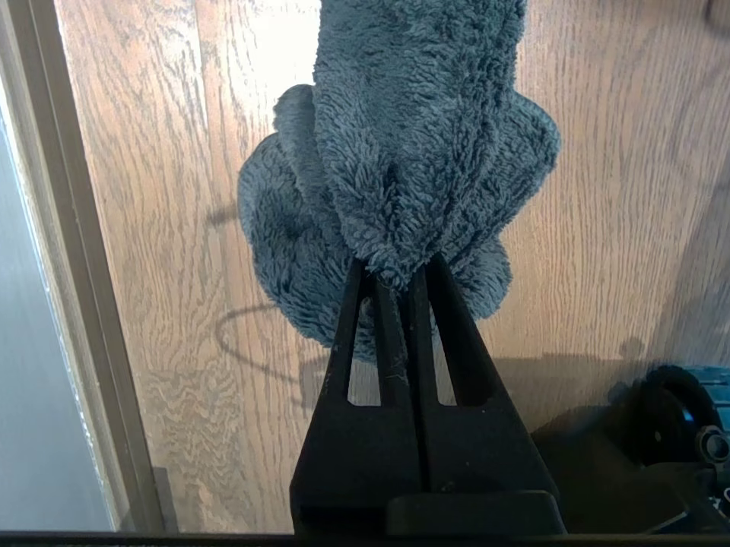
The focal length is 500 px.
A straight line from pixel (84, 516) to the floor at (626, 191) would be 67.0 centimetres long.
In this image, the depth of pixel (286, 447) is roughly 62.9 centimetres.
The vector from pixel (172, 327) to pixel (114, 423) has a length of 12.7 centimetres.
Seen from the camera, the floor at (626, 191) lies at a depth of 50.0 centimetres.
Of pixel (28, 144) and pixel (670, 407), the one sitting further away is pixel (670, 407).
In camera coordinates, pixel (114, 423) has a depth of 55.4 centimetres.
